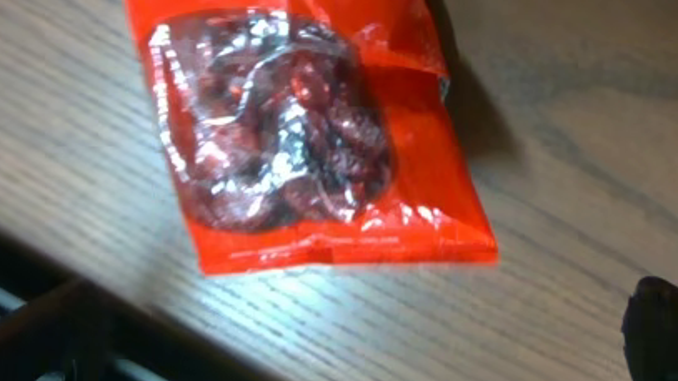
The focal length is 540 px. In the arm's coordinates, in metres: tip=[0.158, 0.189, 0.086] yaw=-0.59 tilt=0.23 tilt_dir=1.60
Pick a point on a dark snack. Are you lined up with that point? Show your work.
Dark snack: pixel (282, 143)
Going straight down, the gripper lands at: (391, 185)
Gap right in the image ≈ -0.033 m
Gap up in the image ≈ 0.012 m
Image right, in the arm's axes = (cos(yaw), sin(yaw)) = (cos(-0.59), sin(-0.59)) = (0.831, -0.556)
Image up, in the arm's axes = (-sin(yaw), cos(yaw)) = (0.556, 0.831)
Move = gap right × image right + gap up × image up = -0.033 × (0.831, -0.556) + 0.012 × (0.556, 0.831) = (-0.021, 0.028) m
New position = tip + move = (0.158, 0.189) + (-0.021, 0.028) = (0.137, 0.217) m
Distance to move = √((-0.021)² + 0.028²) = 0.035 m
Lined up (within 0.02 m)? 0.035 ≥ 0.02, so no
